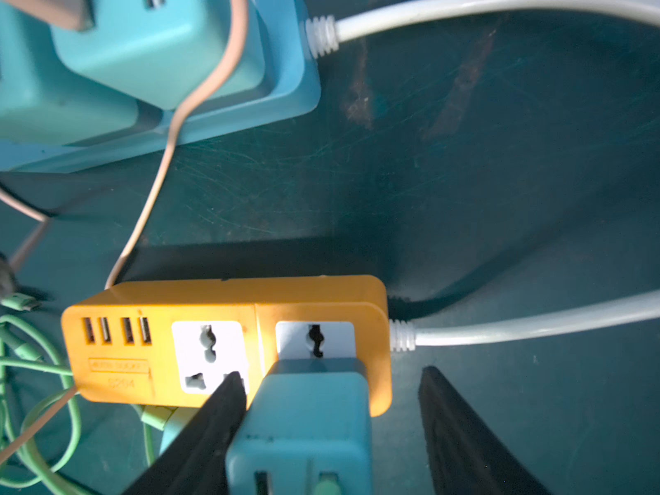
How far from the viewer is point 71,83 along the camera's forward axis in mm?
74

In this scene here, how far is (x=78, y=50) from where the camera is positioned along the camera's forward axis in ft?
0.213

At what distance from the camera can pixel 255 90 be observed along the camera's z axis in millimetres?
96

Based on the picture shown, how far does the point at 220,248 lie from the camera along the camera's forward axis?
0.497 ft

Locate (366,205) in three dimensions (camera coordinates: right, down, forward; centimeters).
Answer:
(1.8, -2.0, 13.7)

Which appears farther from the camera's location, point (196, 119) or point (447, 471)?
point (196, 119)

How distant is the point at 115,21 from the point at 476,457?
0.126 meters

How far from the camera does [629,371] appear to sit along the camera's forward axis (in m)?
0.137

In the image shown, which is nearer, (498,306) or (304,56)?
(304,56)

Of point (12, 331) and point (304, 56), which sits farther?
point (12, 331)

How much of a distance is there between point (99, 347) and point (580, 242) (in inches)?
9.12

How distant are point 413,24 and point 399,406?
0.177m

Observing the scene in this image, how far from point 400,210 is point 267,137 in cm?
7.5

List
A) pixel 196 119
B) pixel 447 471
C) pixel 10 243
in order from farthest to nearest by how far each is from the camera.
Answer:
pixel 10 243
pixel 196 119
pixel 447 471

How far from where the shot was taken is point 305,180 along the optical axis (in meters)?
0.139

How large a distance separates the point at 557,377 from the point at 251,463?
14.9 centimetres

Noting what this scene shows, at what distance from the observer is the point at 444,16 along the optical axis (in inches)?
4.40

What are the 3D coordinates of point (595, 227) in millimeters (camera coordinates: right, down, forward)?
(119, -8, 126)

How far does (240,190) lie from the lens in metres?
0.144

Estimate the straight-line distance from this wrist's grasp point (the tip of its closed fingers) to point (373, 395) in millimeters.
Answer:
30

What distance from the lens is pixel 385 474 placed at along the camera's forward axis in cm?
16.6

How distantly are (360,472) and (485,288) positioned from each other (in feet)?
0.326

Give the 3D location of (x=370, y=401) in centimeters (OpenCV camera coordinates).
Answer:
(1.7, 5.9, 11.8)

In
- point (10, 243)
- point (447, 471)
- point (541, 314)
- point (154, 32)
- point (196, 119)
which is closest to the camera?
point (154, 32)

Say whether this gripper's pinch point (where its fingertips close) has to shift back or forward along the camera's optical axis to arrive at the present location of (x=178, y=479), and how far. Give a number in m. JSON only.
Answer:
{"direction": "back", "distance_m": 0.038}

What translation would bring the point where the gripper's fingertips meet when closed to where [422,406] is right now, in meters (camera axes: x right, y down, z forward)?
(0.033, 0.006, 0.004)

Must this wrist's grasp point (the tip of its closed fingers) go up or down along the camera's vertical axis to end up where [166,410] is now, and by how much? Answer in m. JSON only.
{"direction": "down", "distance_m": 0.035}
